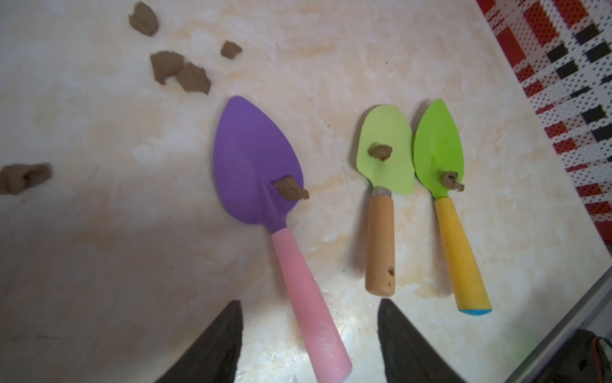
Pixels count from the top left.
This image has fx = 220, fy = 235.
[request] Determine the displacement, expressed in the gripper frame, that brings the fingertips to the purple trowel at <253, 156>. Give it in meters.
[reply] 0.048 m left, 0.027 m up, 0.118 m forward
